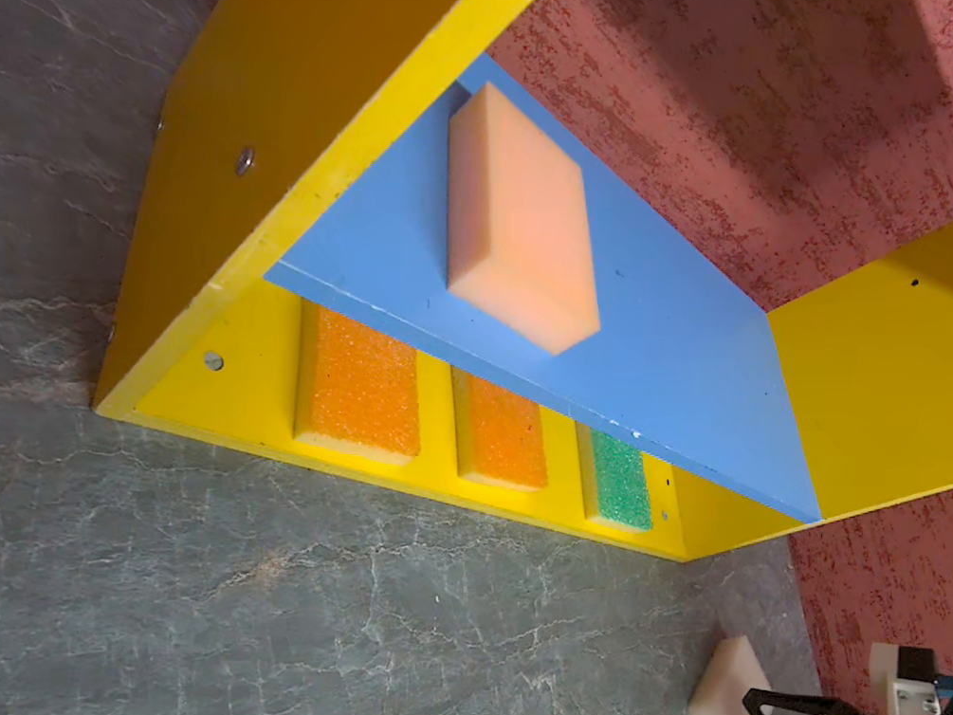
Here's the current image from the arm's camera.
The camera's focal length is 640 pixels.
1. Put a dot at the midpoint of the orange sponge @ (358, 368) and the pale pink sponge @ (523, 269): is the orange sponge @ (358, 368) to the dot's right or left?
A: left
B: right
A
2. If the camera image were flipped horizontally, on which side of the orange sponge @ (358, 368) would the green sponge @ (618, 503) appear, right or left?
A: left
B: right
A
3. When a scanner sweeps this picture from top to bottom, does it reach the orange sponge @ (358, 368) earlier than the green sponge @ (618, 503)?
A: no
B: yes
B
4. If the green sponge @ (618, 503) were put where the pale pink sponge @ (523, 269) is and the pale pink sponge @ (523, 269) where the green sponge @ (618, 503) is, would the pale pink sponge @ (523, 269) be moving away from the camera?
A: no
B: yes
B
